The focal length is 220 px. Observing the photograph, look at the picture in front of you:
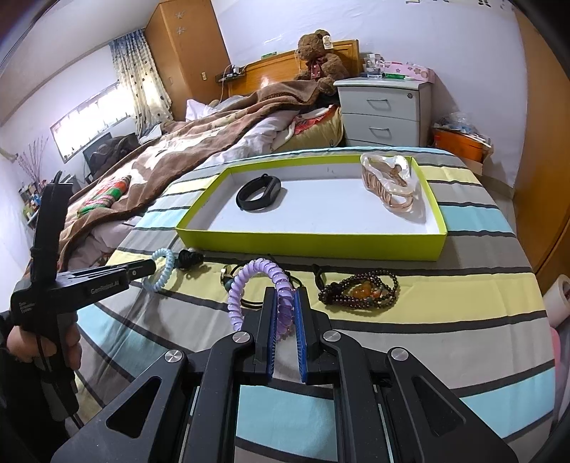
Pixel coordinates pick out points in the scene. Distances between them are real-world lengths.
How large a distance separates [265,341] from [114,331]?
0.229m

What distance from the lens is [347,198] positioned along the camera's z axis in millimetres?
253

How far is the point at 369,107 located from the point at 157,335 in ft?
3.459

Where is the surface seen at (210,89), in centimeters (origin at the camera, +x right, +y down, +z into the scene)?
(-73.5, -150.1, 173.5)

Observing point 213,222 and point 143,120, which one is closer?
point 213,222

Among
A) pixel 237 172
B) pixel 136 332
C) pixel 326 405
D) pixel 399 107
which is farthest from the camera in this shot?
pixel 399 107

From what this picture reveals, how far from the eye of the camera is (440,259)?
0.163 metres

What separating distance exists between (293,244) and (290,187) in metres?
0.129

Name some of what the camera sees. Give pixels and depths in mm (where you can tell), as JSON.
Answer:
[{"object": "black wristband", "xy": [259, 193]}, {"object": "dark bead bracelet", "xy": [360, 290]}, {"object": "lime-green tray", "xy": [314, 240], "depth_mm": 183}, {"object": "tape roll", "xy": [559, 296]}, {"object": "purple coil hair tie", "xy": [243, 279]}, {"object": "white nightstand", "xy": [383, 114], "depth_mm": 777}]

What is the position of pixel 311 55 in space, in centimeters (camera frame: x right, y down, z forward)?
(15.3, -101.2, 88.7)

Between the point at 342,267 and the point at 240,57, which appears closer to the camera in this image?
the point at 342,267

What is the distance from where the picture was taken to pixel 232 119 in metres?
1.060

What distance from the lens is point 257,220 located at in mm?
261

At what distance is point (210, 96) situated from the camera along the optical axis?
177.5 centimetres

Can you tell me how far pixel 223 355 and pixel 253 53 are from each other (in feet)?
7.429

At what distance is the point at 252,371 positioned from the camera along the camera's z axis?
2.49 inches

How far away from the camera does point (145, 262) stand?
0.214 meters

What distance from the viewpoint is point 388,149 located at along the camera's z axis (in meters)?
0.334
